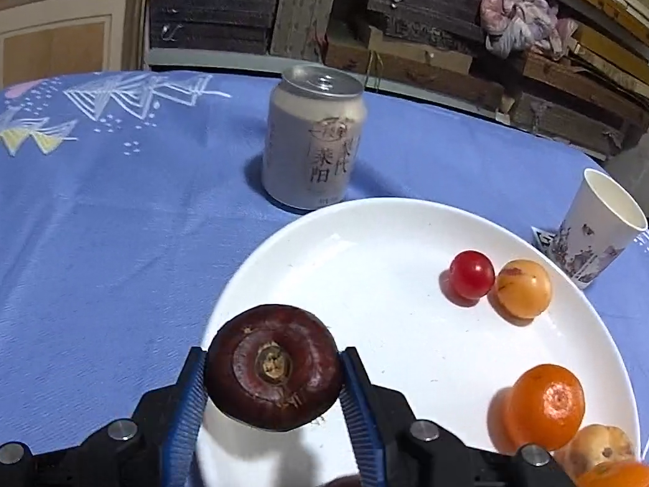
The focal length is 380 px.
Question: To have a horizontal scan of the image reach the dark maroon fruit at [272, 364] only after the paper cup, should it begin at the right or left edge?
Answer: right

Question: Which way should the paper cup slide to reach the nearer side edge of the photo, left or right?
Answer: right

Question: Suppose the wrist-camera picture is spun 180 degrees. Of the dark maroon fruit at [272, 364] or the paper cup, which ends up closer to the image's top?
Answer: the dark maroon fruit

